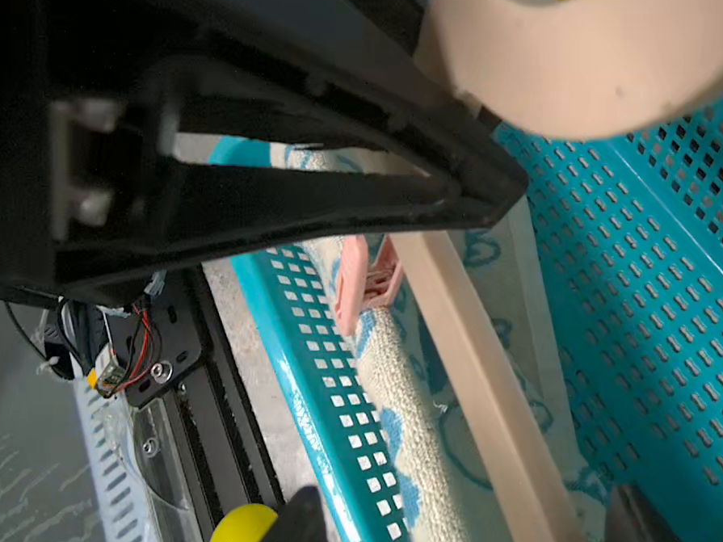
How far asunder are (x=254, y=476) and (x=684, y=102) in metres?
0.40

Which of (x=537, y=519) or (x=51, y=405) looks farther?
(x=51, y=405)

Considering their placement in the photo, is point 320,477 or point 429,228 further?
point 320,477

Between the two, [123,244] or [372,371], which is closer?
[123,244]

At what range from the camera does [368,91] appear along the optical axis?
73mm

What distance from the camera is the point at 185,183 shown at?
0.10m

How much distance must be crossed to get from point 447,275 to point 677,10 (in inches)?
2.71

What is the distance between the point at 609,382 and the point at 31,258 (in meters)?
0.31

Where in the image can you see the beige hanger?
[502, 401]

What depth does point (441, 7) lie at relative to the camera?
8.1 centimetres

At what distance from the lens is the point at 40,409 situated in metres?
0.50

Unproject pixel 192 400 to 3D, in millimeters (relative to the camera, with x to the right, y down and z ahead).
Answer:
(-119, 86, 443)

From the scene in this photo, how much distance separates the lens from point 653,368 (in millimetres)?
308

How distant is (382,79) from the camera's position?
0.242ft

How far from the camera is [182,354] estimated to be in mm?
445

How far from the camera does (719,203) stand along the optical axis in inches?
10.82

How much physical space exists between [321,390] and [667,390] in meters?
0.20

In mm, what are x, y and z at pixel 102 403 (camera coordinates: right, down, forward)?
(-194, 92, 475)

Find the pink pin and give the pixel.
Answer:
[365,283]
